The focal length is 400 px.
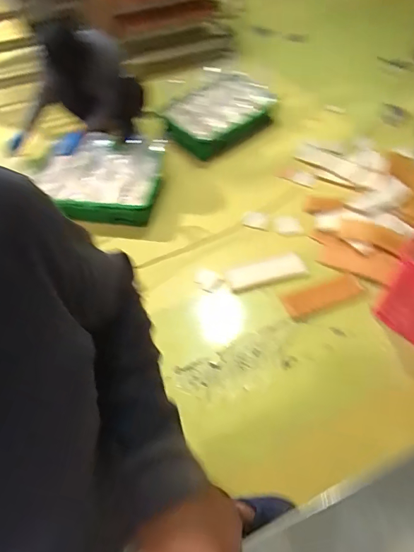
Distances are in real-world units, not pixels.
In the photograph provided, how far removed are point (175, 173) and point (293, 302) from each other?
962 mm

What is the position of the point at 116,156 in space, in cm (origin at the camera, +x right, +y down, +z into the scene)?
(-44.8, -59.6, 198.6)

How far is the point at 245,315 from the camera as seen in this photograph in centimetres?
172.6

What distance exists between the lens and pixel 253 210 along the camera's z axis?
2033 millimetres

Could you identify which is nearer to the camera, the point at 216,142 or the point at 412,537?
the point at 412,537

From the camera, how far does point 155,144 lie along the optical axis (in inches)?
80.67

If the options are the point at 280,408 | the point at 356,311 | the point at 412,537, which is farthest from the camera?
the point at 356,311

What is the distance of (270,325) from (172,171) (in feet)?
3.344

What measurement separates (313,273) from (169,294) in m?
0.663

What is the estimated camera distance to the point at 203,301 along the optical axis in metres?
1.730

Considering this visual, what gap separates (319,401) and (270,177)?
1218mm

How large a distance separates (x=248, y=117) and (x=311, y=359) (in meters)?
1.428

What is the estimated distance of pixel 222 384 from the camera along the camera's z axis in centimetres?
152.9

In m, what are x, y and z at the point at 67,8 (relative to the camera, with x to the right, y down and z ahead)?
(-0.663, -1.271, 1.898)

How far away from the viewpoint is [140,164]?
77.72 inches

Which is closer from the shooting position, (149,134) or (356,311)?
(356,311)

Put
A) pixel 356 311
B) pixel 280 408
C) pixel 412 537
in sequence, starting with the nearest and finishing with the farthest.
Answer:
pixel 412 537 < pixel 280 408 < pixel 356 311

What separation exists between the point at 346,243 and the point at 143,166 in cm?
104.4

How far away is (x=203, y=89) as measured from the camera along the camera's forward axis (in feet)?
7.625

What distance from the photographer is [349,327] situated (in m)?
1.631

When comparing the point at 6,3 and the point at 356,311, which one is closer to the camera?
the point at 356,311

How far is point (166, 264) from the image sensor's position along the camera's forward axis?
72.43 inches

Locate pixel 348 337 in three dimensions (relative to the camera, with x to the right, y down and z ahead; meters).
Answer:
(0.566, 0.244, 1.595)
